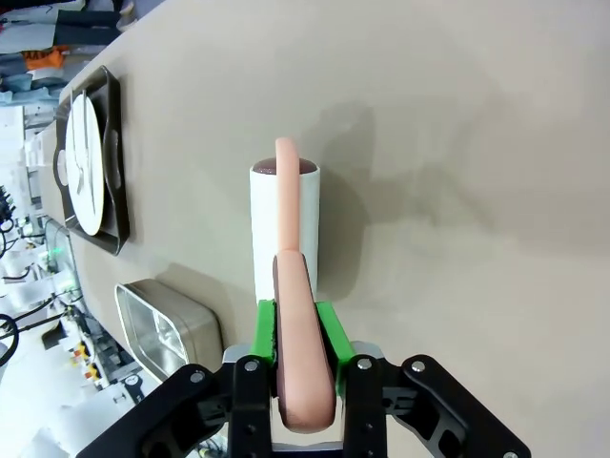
<question>What's the depth to pixel (427, 118) (inches)?</question>
<answer>7.3</answer>
<question>What's the depth to pixel (159, 260) (inches)?</question>
<answer>16.8</answer>
<question>What's the depth to pixel (538, 127) (inches)?</question>
<answer>5.8</answer>
<question>What's the depth to pixel (50, 147) (inches)?</question>
<answer>54.4</answer>
<question>What's the depth to pixel (246, 30) (inches)?</question>
<answer>10.0</answer>
<question>What's the depth to pixel (192, 290) (inches)?</question>
<answer>15.4</answer>
<question>Quick one: depth of pixel (274, 76) (inches)?</question>
<answer>9.7</answer>
<question>How much distance lies between pixel (246, 30) and pixel (159, 260), point to point (inches)?</question>
<answer>12.0</answer>
